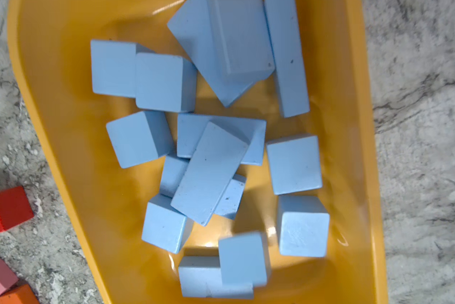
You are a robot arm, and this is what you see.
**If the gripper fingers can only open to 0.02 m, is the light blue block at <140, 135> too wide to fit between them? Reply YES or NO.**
YES

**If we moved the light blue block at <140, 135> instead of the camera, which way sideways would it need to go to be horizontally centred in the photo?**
right

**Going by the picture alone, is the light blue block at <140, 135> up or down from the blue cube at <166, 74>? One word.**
down

